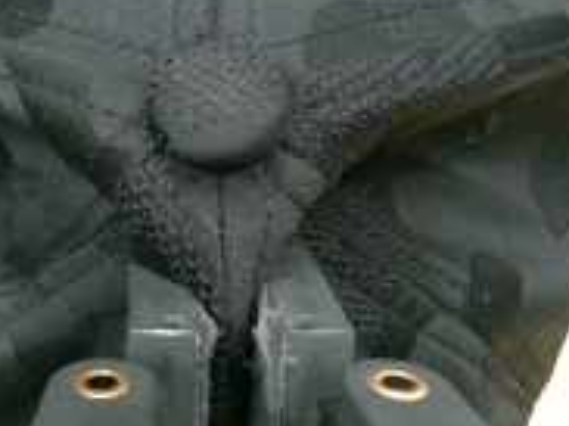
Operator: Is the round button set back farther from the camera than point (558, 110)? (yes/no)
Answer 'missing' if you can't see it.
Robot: No
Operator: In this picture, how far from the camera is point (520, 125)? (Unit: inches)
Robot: 5.5
